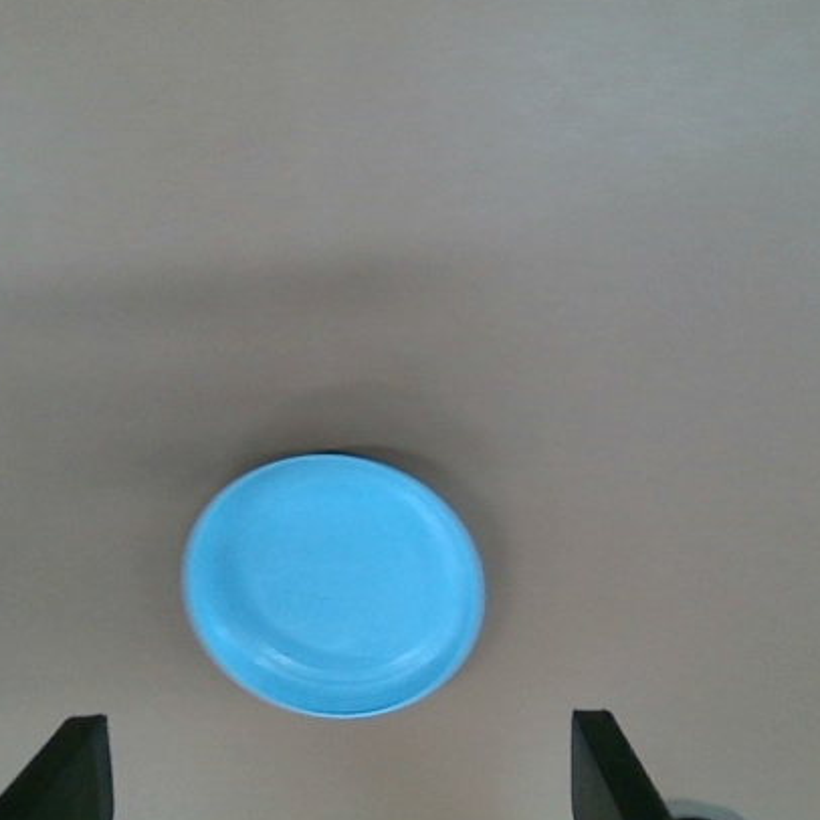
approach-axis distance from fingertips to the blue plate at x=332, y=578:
371 millimetres
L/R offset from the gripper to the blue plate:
Left: 27 millimetres
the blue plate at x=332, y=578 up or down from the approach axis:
Down
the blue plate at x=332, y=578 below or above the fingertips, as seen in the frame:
Above
